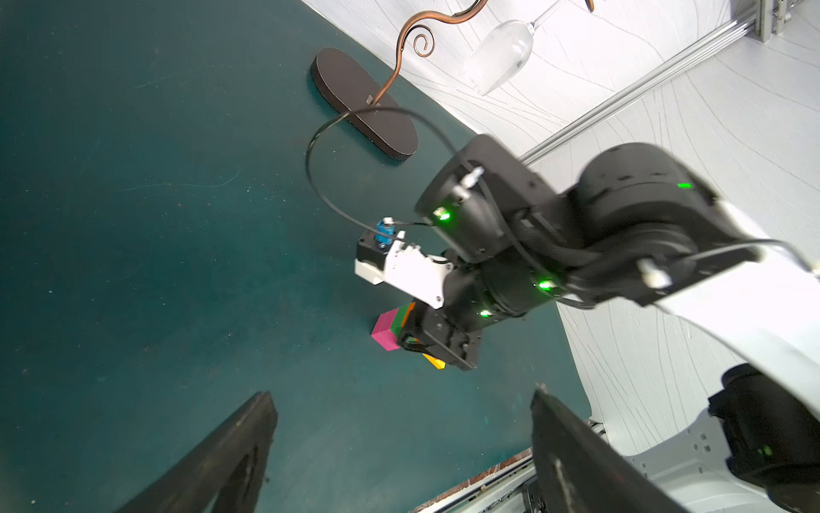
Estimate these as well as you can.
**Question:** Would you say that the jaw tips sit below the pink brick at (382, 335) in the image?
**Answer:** Yes.

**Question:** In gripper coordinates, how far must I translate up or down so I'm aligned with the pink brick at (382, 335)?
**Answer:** The gripper should go 0.15 metres down.

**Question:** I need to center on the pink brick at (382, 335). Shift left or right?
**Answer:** Easy: left.

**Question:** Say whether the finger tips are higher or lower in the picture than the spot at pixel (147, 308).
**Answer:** The finger tips are lower in the picture.

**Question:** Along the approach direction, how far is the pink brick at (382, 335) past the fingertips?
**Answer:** 0.20 metres or so.

